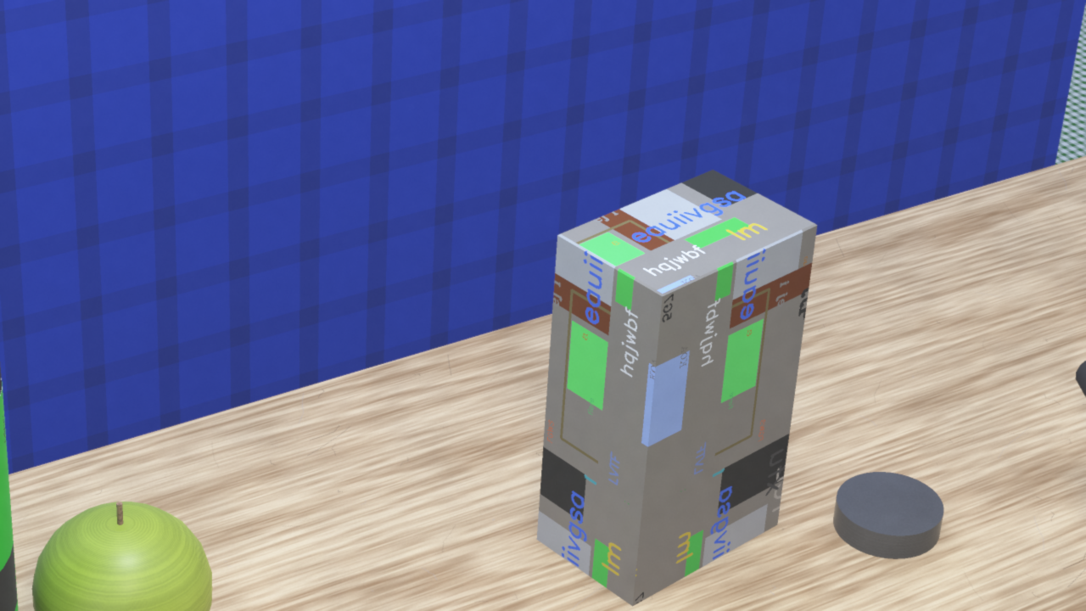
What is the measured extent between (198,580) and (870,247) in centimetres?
50.9

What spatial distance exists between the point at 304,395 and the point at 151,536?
0.222 meters

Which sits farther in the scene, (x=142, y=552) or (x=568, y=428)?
(x=568, y=428)

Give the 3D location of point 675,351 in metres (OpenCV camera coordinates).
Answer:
(0.056, 0.019, 1.024)

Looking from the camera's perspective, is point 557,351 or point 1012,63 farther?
point 1012,63

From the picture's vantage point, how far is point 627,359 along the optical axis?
103.1cm

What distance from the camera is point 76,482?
114.2 cm

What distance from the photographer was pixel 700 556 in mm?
1107

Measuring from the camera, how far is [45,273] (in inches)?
55.92

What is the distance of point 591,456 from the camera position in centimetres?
107.1

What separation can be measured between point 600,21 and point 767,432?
1.721ft

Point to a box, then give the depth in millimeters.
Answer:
(671,382), 1032 millimeters

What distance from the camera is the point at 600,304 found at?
3.386ft

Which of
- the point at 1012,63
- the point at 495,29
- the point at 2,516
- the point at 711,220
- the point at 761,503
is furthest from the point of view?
the point at 1012,63

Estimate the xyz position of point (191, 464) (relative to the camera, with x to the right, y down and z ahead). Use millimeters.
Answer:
(-167, 75, 1159)

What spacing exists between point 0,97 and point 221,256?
0.193 meters

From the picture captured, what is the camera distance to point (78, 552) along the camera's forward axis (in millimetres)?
994

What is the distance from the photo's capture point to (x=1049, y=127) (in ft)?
6.127
